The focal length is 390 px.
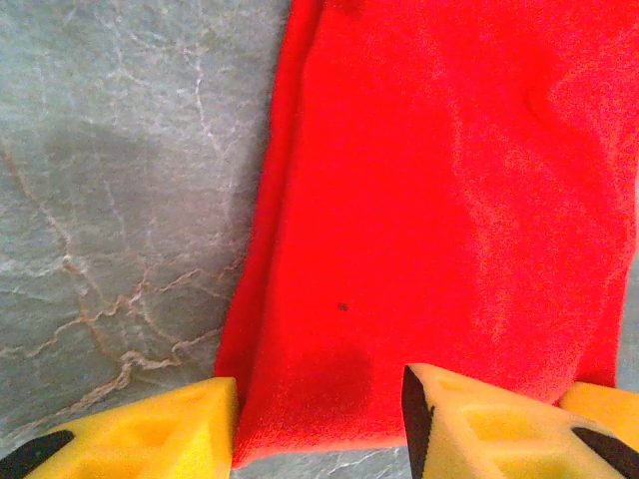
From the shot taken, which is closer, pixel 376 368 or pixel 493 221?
pixel 376 368

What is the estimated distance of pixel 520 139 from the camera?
0.459ft

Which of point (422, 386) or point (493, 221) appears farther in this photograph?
point (493, 221)

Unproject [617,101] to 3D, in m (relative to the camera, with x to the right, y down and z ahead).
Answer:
(0.128, -0.059, 0.165)

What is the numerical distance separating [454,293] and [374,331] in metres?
0.03

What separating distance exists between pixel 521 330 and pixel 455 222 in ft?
0.19

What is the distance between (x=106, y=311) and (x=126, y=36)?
65mm

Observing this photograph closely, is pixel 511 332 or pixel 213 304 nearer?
pixel 213 304

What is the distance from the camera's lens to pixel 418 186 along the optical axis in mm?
117

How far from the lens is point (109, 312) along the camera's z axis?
9.4 centimetres

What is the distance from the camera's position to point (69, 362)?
0.09 metres

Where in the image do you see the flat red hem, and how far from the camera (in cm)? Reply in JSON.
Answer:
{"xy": [329, 399], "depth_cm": 10.3}

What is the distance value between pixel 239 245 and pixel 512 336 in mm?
108

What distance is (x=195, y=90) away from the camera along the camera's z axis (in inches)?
3.85

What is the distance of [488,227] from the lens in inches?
5.27

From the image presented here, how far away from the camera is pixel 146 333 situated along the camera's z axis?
99 mm

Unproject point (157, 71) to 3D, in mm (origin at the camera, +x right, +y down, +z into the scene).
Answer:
(-38, -40, 93)

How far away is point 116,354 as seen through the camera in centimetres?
9.6
